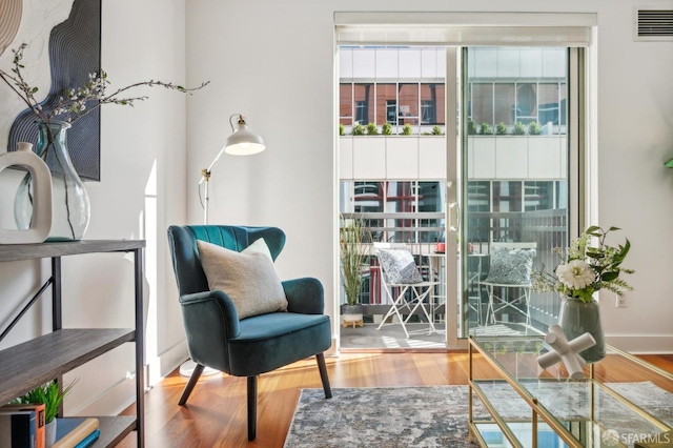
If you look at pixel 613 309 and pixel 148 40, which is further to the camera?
pixel 613 309

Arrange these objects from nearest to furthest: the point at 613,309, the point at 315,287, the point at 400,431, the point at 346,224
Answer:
1. the point at 400,431
2. the point at 315,287
3. the point at 613,309
4. the point at 346,224

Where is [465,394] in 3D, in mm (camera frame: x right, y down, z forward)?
(686, 910, 2383)

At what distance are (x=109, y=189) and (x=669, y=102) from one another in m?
3.73

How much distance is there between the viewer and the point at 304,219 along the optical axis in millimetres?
3258

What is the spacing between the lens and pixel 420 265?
4.79m

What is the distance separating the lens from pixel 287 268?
3.24 m

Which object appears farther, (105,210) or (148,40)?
(148,40)

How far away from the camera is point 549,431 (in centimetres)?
142

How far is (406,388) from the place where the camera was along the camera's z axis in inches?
98.7

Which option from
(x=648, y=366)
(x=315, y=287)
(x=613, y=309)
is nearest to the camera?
(x=648, y=366)

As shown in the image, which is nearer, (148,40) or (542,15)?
(148,40)

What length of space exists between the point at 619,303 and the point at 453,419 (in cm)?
190

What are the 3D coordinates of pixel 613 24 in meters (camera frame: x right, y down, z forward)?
(2.00, -1.44, 3.23)

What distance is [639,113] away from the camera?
3.24 m

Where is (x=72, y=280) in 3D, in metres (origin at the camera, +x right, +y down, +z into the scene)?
(-1.12, 0.24, 1.89)

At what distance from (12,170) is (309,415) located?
5.25ft

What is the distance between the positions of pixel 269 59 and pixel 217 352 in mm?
2175

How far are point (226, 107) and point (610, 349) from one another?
9.05 ft

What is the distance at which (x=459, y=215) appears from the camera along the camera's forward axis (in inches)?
133

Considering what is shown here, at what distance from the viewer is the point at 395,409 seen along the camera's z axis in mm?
2211

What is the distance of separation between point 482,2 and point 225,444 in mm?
3220

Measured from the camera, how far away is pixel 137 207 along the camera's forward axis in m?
2.44
